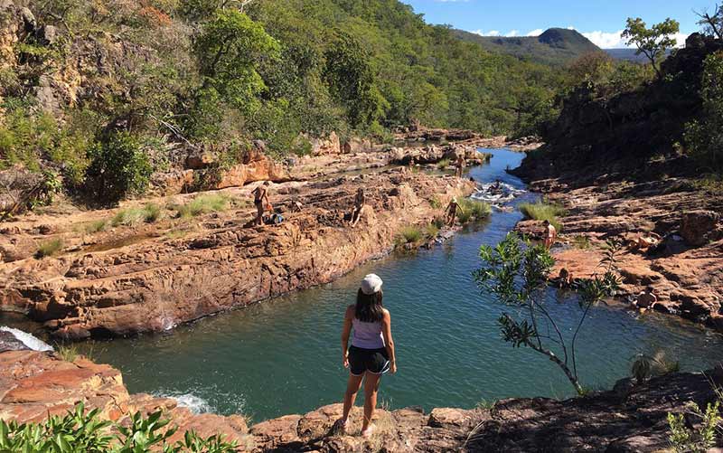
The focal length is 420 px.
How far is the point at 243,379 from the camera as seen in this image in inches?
353

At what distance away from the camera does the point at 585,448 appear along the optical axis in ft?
14.9

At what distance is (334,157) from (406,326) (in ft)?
94.4

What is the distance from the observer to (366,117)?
184ft

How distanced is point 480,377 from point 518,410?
11.3 feet

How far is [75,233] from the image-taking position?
13.9 metres

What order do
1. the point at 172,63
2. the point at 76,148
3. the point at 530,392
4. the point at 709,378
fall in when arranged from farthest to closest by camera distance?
the point at 172,63 > the point at 76,148 > the point at 530,392 > the point at 709,378

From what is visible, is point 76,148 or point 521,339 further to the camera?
point 76,148

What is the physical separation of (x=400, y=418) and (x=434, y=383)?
9.95 ft

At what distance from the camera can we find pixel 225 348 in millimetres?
10109

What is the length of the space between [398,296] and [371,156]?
28.1 meters

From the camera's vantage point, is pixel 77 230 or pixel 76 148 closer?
pixel 77 230

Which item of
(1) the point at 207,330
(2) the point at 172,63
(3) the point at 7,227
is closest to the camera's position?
(1) the point at 207,330

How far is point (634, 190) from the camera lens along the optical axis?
22.3 metres

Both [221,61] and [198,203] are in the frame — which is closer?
[198,203]

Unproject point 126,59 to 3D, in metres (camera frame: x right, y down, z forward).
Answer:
(-12.17, -8.64, 21.97)

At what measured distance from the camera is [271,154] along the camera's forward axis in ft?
84.6

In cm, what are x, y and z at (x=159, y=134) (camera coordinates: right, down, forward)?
(-977, -446, 2055)

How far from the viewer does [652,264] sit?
45.2 feet

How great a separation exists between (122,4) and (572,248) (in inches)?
1079

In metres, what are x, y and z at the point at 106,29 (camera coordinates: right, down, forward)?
(-13.21, -10.19, 21.98)

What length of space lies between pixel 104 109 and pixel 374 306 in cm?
2030

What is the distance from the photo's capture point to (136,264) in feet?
37.7
